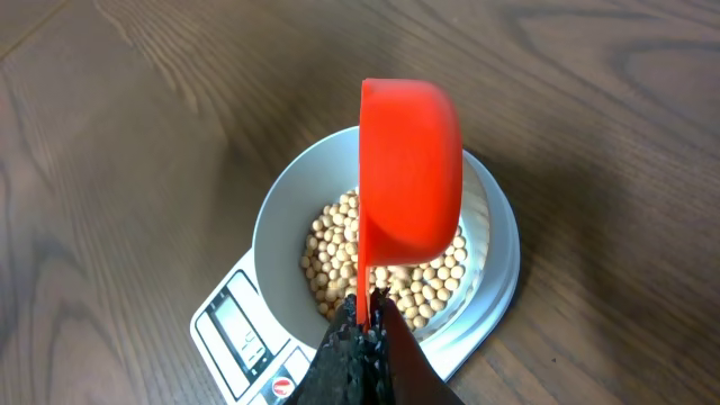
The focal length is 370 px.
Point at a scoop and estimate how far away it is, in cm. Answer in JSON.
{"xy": [411, 142], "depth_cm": 9.7}
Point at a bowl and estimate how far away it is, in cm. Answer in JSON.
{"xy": [318, 176], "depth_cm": 21.5}
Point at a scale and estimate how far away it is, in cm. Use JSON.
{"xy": [255, 359], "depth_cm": 23.4}
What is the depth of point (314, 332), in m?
0.17
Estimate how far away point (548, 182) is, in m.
0.24
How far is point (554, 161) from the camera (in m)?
0.24
